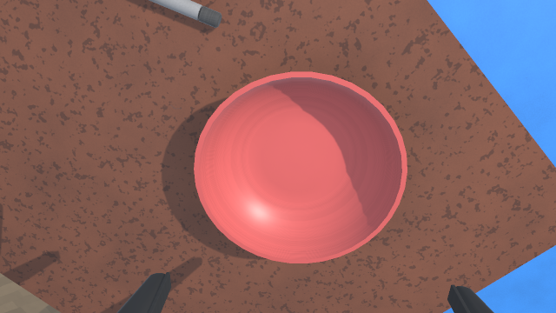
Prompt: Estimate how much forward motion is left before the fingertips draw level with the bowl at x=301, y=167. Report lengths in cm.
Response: Roughly 12.4 cm

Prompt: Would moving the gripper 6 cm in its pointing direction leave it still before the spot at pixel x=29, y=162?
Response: Yes

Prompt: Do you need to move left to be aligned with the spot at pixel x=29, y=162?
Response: Yes

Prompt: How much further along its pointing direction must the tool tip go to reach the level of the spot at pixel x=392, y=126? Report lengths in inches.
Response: Roughly 3.8 in

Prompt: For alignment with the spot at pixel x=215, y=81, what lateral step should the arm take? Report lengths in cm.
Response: Left 5.4 cm

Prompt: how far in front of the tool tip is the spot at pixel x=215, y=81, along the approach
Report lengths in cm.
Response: Roughly 12.9 cm

